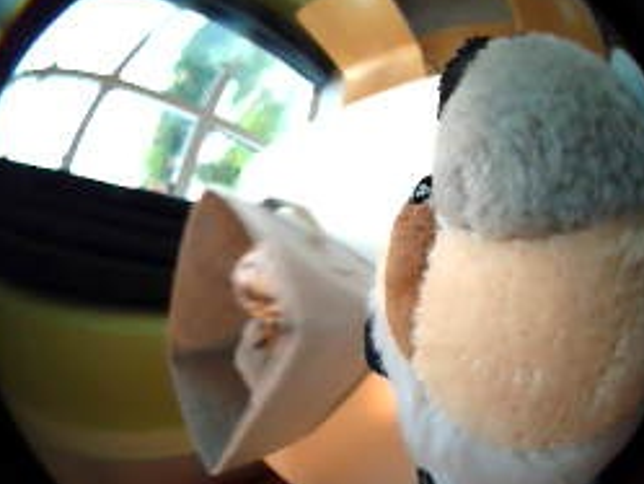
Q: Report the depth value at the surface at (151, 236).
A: 40.9 cm.
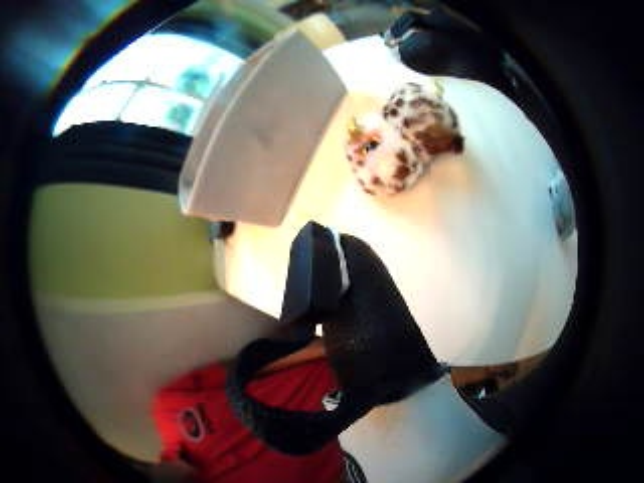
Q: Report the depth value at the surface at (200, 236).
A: 51.4 cm.
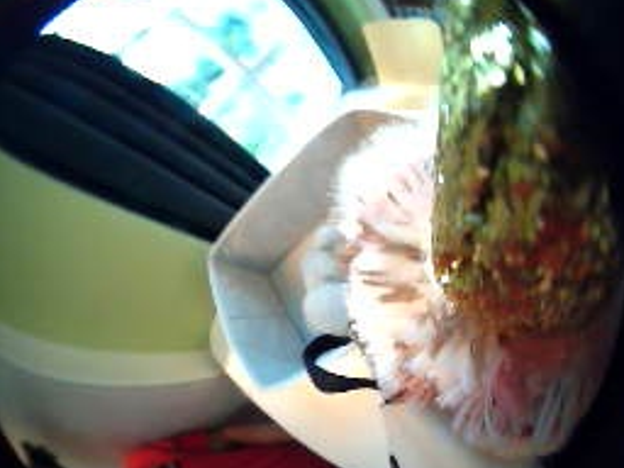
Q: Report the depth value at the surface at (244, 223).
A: 33.0 cm.
